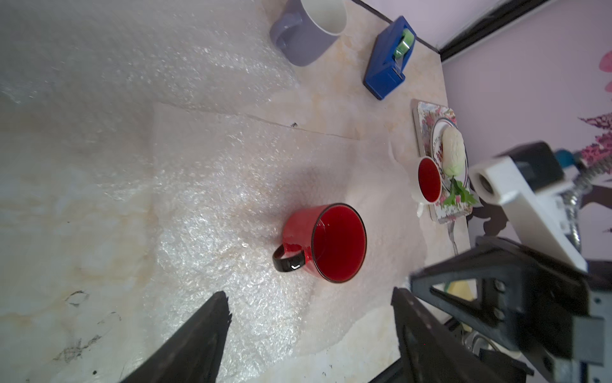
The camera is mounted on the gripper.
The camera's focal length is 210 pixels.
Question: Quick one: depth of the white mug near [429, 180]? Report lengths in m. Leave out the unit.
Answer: 0.428

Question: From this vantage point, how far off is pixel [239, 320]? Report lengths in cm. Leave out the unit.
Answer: 26.4

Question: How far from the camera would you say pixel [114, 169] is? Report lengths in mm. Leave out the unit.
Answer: 219

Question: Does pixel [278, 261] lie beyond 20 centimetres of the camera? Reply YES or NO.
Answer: YES

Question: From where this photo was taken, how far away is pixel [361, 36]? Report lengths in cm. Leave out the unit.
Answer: 47.9

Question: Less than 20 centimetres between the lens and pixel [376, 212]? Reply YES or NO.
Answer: NO

